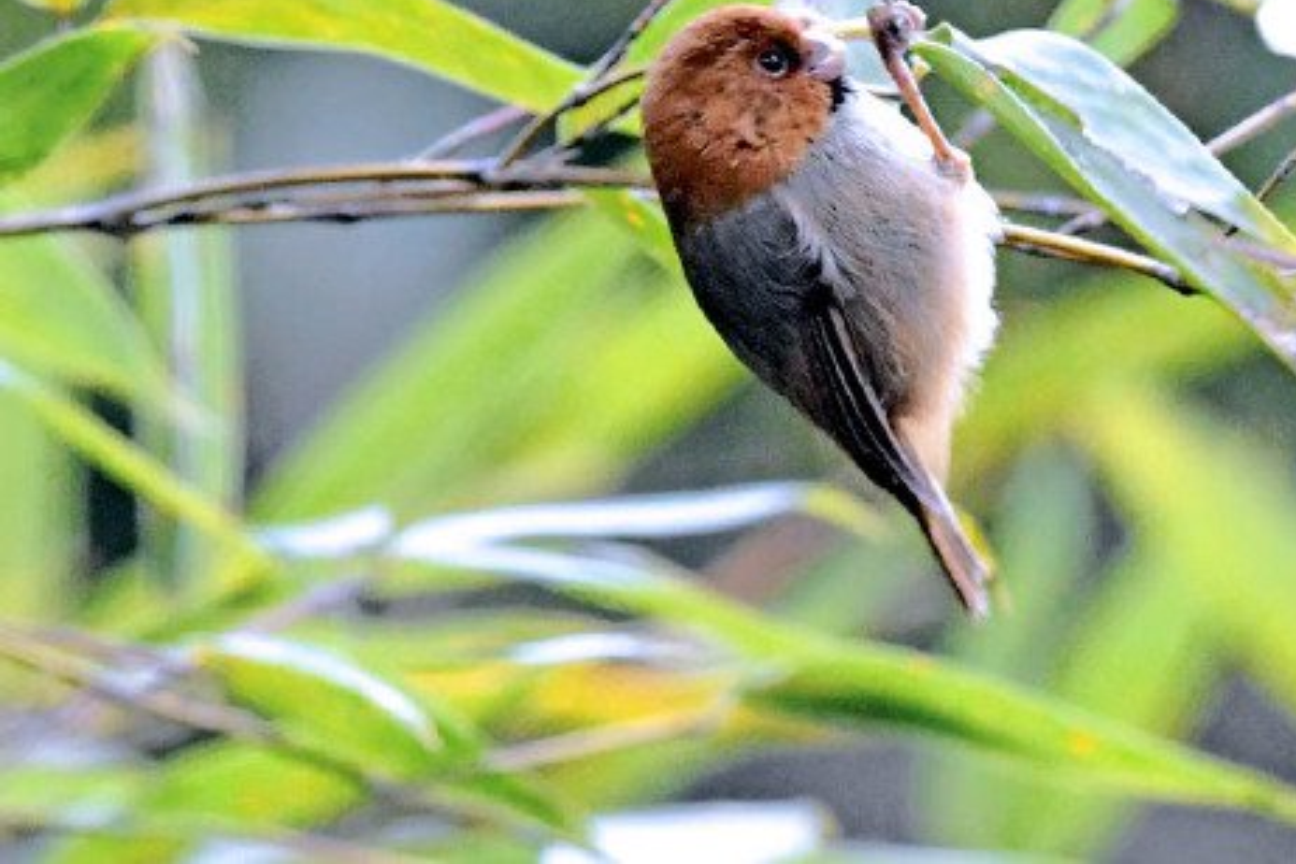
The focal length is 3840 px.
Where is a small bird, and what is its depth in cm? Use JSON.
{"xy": [831, 248], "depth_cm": 57.2}
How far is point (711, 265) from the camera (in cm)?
54.9
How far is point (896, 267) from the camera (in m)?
0.571
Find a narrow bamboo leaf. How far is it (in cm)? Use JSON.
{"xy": [927, 699], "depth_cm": 62.3}
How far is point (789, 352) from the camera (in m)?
0.561
